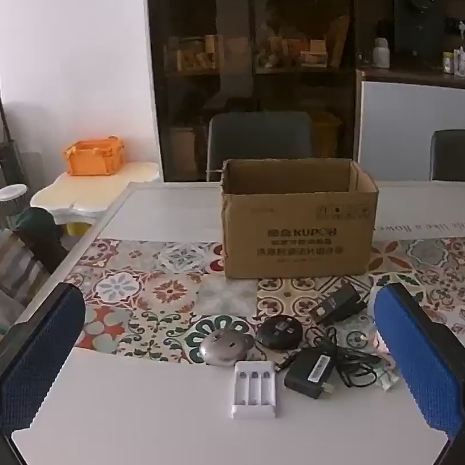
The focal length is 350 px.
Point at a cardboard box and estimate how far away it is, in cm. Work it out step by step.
Position in the image: (291, 216)
Edges: (222, 219), (375, 217)
Size in pixels = √((375 − 222)² + (219 − 217)²) = 153 px
Physical size ≈ 22.6 cm
Depth = focal length × physical size ÷ size in pixels = 350 × 22.6 ÷ 153 = 51.7 cm
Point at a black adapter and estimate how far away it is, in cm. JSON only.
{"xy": [311, 368], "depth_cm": 34.5}
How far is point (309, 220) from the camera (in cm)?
49.3
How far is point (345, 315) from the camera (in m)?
0.444
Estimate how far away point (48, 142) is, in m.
1.929
